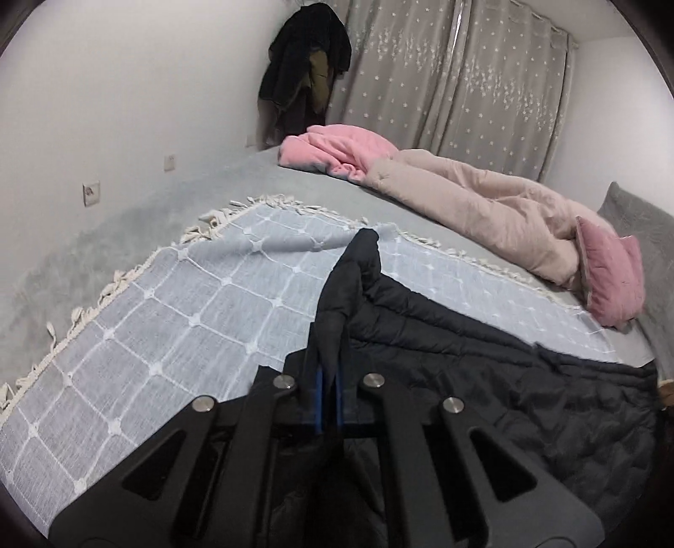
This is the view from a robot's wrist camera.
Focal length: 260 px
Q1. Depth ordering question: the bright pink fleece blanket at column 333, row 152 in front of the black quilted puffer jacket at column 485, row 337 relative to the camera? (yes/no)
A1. no

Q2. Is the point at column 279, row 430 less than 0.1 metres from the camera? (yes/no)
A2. yes

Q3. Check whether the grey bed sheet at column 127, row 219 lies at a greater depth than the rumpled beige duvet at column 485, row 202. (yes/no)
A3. no

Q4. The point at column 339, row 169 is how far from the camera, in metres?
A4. about 0.80 metres

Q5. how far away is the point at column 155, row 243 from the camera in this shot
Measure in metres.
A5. about 0.30 metres

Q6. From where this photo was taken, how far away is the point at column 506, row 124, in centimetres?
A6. about 156 centimetres

